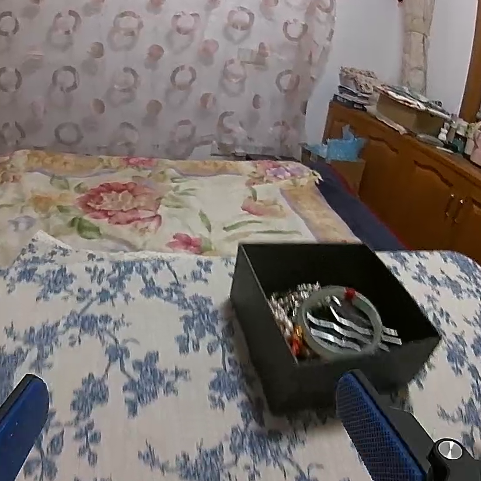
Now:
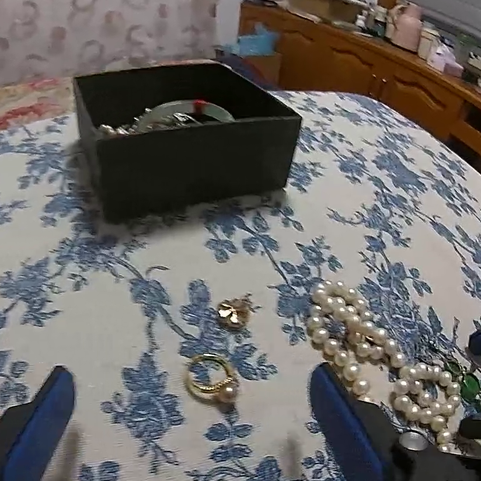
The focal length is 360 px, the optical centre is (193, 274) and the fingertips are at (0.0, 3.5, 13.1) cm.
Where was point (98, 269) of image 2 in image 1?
[268, 464]
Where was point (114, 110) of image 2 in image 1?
[271, 280]
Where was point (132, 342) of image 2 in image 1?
out of view
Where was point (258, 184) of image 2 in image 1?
[392, 386]
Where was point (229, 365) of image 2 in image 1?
out of view
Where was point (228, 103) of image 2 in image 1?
[373, 295]
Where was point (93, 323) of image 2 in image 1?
out of view
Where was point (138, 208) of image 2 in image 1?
[297, 403]
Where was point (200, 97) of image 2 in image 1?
[350, 284]
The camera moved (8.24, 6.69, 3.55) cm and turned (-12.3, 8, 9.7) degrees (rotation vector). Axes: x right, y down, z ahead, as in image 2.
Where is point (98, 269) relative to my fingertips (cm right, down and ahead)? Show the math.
In image 1: (268, 464)
Lens distortion: too large to triangulate
Depth by eye ≈ 18.5 cm
Right of the camera = (x − centre x) × depth / focal length = (98 − 193) × 18.5 / 360 = -4.9 cm
Down from the camera = (y − centre y) × depth / focal length = (269 − 274) × 18.5 / 360 = -0.3 cm
From the fingertips = (right, down, depth) − fingertips = (-4.9, -0.3, 18.5) − (0.0, 3.5, 13.1) = (-4.9, -3.8, 5.4) cm
Would closing now pinch that exact spot? no
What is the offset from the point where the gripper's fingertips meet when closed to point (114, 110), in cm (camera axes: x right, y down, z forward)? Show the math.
In image 1: (271, 280)
Lens distortion: too large to triangulate
Depth by eye ≈ 27.0 cm
Right of the camera ≈ -6.5 cm
Down from the camera ≈ -13.5 cm
From the fingertips = (right, down, depth) − fingertips = (-6.5, -13.5, 27.0) − (0.0, 3.5, 13.1) = (-6.5, -17.0, 13.9) cm
Would closing now pinch that exact spot? no
